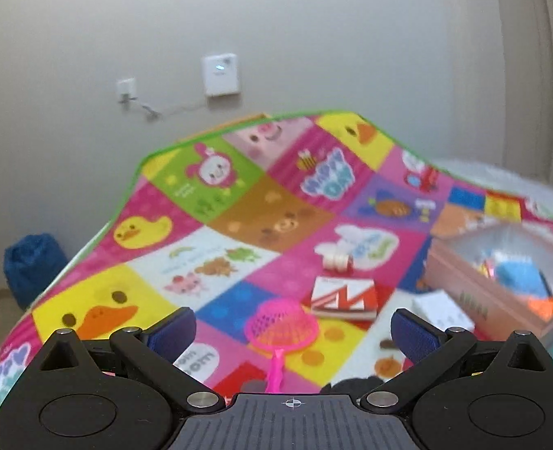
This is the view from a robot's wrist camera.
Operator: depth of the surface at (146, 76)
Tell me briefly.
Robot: The z-distance from the camera to the surface at (146, 76) is 106.0 cm.
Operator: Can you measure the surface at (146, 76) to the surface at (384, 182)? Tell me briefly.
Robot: Straight-line distance, the surface at (146, 76) to the surface at (384, 182): 100.4 cm.
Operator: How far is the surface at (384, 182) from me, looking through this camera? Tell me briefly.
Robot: The surface at (384, 182) lies at roughly 73.0 cm from the camera.
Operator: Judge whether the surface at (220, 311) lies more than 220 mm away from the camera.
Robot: yep
